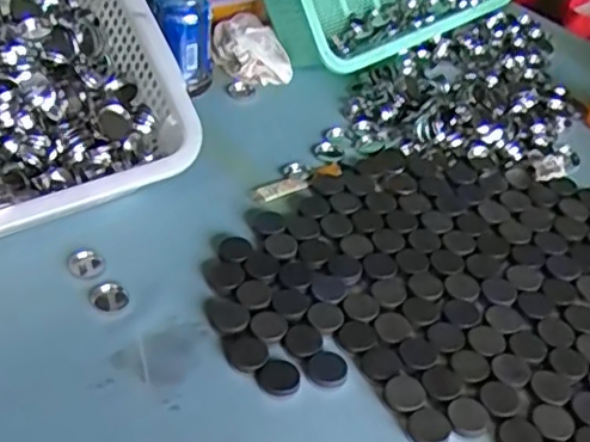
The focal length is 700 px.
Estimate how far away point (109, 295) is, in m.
0.648
